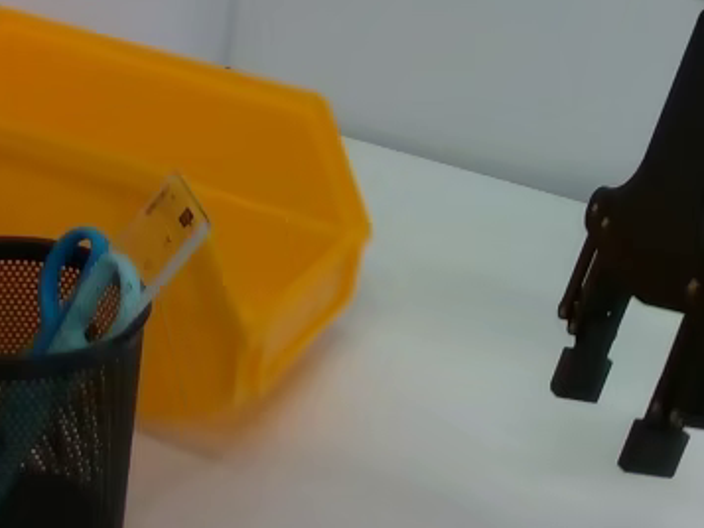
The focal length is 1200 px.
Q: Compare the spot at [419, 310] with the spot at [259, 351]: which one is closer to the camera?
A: The nearer to the camera, of the spot at [419, 310] and the spot at [259, 351], is the spot at [259, 351].
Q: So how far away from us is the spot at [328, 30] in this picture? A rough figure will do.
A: The distance from the camera to the spot at [328, 30] is 35 in.
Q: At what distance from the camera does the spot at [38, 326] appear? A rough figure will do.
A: The z-distance from the camera to the spot at [38, 326] is 17 in.
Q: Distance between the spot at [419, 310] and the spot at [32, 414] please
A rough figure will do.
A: The vector from the spot at [419, 310] to the spot at [32, 414] has a length of 12 in.
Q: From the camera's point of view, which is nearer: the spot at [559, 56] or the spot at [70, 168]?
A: Of the spot at [559, 56] and the spot at [70, 168], nearest the camera position is the spot at [70, 168].
